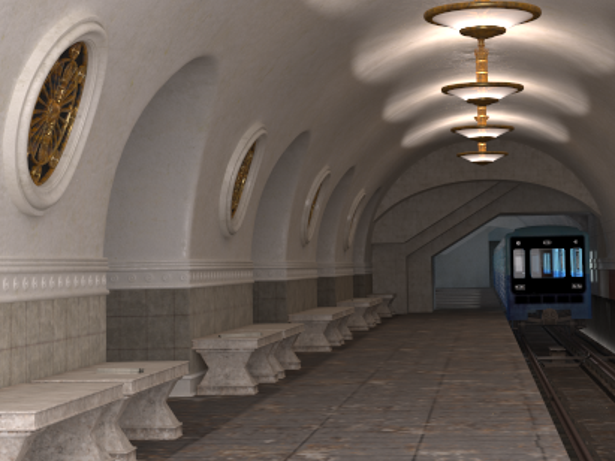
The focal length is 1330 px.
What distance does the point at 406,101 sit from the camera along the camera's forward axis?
67.8 feet

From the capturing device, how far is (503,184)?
31819mm

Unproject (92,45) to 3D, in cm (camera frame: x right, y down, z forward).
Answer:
(-128, -110, 795)

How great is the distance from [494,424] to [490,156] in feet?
53.1

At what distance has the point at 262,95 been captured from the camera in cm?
1315

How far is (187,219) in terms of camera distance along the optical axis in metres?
12.2

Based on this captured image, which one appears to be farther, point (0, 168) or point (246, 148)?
point (246, 148)

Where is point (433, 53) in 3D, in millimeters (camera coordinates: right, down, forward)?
(1655, -2335, 17312)

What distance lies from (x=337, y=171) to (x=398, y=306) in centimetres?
1148

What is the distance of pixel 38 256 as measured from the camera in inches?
317

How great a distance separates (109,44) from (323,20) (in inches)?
181

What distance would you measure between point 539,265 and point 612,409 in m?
13.5

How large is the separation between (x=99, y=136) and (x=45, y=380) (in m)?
1.83

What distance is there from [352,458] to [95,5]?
3.08 m

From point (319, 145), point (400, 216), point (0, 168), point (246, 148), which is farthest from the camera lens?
point (400, 216)

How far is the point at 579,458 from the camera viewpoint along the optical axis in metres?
14.0

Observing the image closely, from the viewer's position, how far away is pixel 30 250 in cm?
797

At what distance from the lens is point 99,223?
9.32 meters

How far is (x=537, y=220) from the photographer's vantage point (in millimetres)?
54576

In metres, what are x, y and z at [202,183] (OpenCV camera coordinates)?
(-0.97, -0.44, 12.35)

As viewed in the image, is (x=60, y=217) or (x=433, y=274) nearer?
(x=60, y=217)

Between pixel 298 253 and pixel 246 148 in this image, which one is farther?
pixel 298 253

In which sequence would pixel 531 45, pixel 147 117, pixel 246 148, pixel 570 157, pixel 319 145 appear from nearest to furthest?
pixel 147 117 → pixel 246 148 → pixel 531 45 → pixel 319 145 → pixel 570 157
